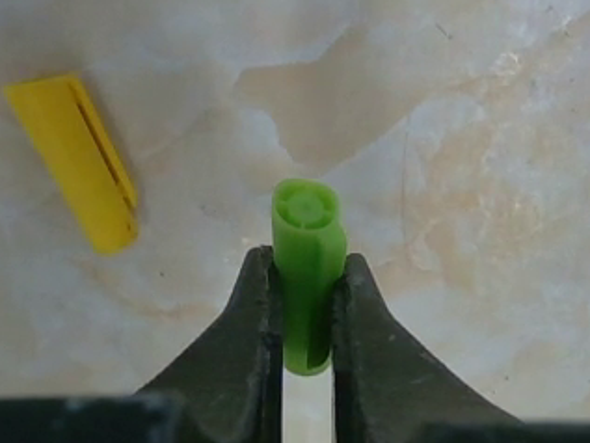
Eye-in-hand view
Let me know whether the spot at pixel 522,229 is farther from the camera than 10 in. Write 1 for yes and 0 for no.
0
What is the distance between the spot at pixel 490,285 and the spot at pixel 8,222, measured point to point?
around 11.9 cm
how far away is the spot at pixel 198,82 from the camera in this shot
around 15.9 cm
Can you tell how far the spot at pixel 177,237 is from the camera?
around 17.3 cm
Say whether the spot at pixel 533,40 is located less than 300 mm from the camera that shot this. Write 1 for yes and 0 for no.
1
